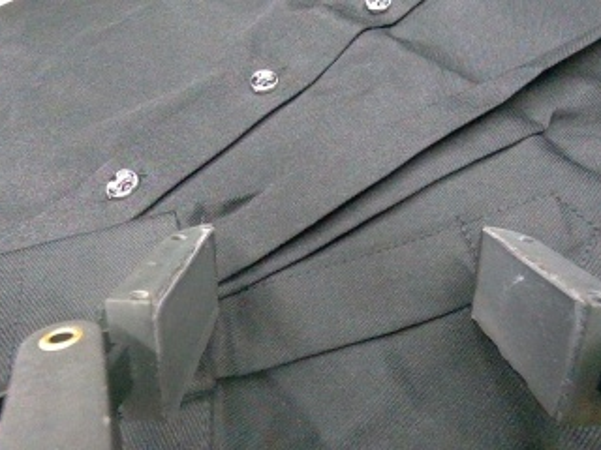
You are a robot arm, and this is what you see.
Of the surface at 158,315 and the surface at 181,158, the lower depth value goes to the surface at 158,315.
Of the button strip seen at 260,79 and the surface at 293,233, the lower depth value goes to the surface at 293,233.
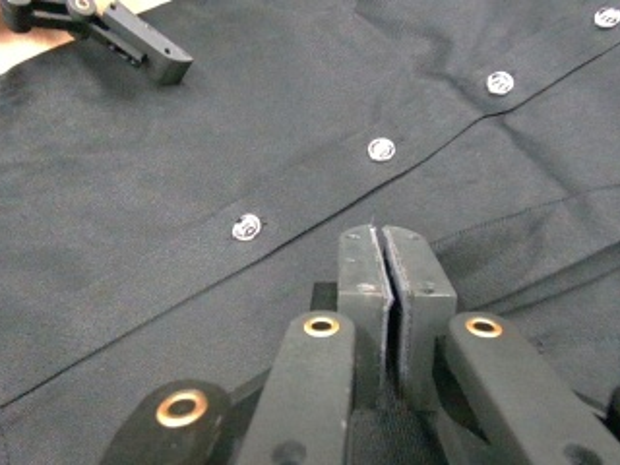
Of the buttons seen at 380,150 and the surface at 619,305, the lower depth value goes to the surface at 619,305.
Of the surface at 409,264 and the surface at 274,186, the lower depth value goes to the surface at 409,264.
